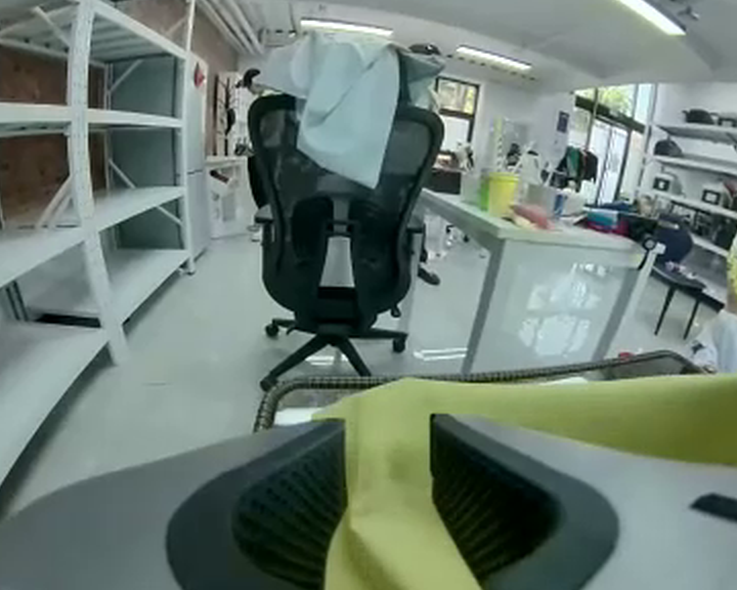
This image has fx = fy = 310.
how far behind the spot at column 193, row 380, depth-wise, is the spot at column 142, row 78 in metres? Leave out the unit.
0.28
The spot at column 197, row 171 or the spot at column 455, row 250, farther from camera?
spot at column 455, row 250
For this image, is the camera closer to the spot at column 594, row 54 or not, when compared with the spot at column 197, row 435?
No.
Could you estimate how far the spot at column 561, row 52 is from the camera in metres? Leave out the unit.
3.13
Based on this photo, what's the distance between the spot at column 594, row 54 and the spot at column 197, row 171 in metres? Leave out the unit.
5.03
